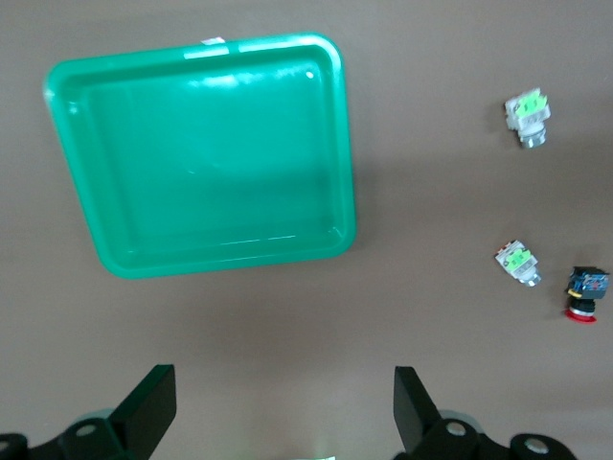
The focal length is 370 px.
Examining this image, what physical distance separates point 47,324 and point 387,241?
20.14 inches

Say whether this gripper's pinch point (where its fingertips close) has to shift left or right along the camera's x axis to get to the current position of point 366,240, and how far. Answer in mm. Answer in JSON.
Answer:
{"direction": "right", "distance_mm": 89}

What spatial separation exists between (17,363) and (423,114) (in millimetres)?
694

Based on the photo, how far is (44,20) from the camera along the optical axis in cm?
40.5

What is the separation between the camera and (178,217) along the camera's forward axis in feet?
1.608

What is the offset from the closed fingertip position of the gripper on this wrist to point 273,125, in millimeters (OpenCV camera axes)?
(-33, -195, 287)

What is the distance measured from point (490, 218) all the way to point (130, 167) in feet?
1.577

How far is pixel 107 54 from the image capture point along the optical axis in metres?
0.419

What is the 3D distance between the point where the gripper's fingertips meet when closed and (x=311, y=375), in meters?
0.459

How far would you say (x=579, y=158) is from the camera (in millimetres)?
482

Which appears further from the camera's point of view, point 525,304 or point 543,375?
point 543,375

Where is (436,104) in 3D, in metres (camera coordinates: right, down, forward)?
(0.155, -0.158, 0.452)

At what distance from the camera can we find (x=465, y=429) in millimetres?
103

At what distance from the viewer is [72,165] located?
1.409ft

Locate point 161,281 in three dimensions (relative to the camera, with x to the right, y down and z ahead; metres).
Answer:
(-0.210, 0.067, 0.524)

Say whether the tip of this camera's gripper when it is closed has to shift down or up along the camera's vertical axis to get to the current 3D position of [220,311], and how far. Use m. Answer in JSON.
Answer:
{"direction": "down", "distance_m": 0.052}

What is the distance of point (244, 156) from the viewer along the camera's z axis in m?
0.465

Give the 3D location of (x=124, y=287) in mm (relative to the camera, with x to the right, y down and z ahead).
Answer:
(-264, 77, 526)

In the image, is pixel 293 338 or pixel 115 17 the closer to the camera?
pixel 115 17

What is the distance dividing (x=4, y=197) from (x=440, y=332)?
2.086 feet

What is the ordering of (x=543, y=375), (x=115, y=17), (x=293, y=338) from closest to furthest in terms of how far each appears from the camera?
(x=115, y=17) < (x=293, y=338) < (x=543, y=375)

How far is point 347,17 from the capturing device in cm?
41.4

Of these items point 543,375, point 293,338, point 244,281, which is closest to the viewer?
point 244,281

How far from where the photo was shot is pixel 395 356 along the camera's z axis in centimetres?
58.5

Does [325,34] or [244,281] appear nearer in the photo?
[325,34]

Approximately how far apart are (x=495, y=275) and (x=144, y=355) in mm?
542

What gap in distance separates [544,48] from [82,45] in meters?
0.533
